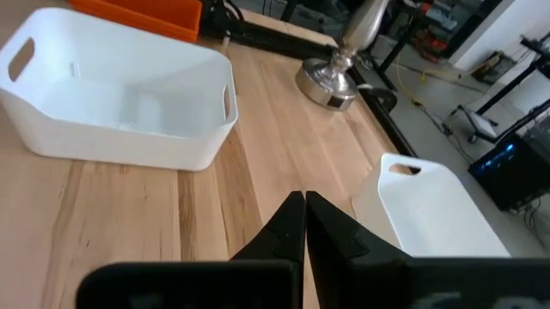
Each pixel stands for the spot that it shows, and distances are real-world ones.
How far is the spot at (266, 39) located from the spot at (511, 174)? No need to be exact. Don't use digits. two hundred fifty-two centimetres
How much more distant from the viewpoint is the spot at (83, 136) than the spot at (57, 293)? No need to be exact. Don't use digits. four centimetres
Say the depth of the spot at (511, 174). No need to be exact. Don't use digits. two hundred twenty-one centimetres
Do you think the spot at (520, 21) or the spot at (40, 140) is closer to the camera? the spot at (40, 140)
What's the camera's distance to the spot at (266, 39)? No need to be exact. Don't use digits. sixty centimetres
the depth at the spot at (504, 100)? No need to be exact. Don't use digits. three hundred fifty centimetres
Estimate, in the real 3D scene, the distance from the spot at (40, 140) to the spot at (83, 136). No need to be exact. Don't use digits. four centimetres
